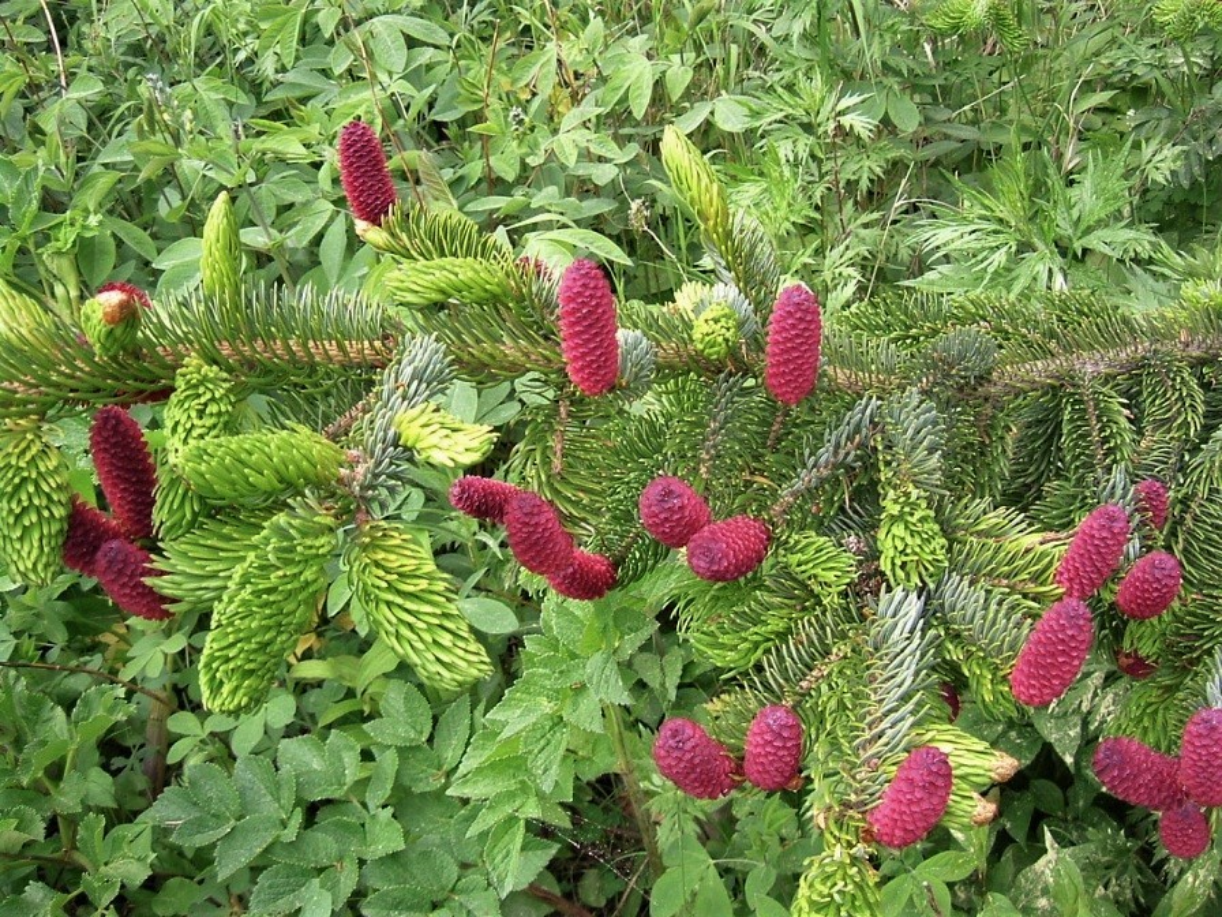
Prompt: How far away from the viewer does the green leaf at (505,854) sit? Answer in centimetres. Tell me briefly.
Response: Roughly 63 centimeters.

